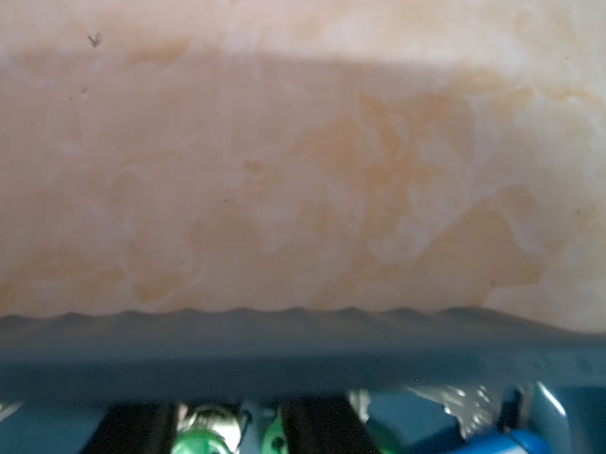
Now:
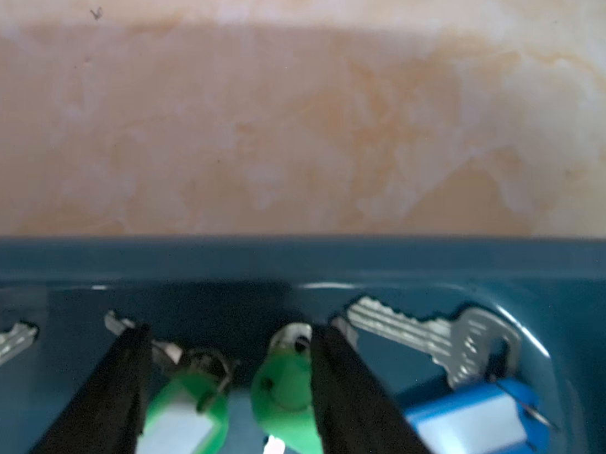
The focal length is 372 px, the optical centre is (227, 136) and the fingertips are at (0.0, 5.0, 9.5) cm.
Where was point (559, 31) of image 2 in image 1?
[570, 67]
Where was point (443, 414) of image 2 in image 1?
out of view
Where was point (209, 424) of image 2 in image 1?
out of view
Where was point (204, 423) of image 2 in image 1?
out of view
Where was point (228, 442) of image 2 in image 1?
out of view
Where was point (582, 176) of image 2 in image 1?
[591, 215]
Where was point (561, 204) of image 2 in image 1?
[571, 244]
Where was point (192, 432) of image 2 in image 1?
out of view
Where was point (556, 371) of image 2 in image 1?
[569, 421]
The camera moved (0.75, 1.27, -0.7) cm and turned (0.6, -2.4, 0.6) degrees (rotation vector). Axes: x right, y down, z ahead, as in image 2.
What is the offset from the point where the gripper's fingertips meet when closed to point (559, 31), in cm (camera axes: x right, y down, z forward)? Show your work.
Same point in image 1: (570, 67)
Lens distortion: small
With the camera's turn undone = (570, 67) rotated by (-0.6, 2.4, -0.6) degrees = (599, 64)
Shift in x = 599 - 559 = 40 px
Pixels from centre = 599 - 227 = 372 px
Depth = (focal length * move right - pixels from centre * move ahead) / shift = (372 * 0.75 - 372 * (-0.7)) / 40 = (279 - (-260.4)) / 40 = 539.4 / 40 = 13.5 cm
Right of the camera: about 12.1 cm
Down from the camera: about -3.6 cm
From the fingertips = (right, down, depth) - fingertips = (12.1, -3.6, 13.5) - (0.0, 5.0, 9.5) = (12.1, -8.6, 4.0) cm
Between the fingers? no
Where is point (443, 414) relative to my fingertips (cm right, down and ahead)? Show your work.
Same point in image 1: out of view, so can't triangulate
Depth: about 10.9 cm
Right of the camera: about 6.3 cm
Down from the camera: about 7.7 cm
From the fingertips = (right, down, depth) - fingertips = (6.3, 7.7, 10.9) - (0.0, 5.0, 9.5) = (6.3, 2.7, 1.4) cm
Between the fingers? no
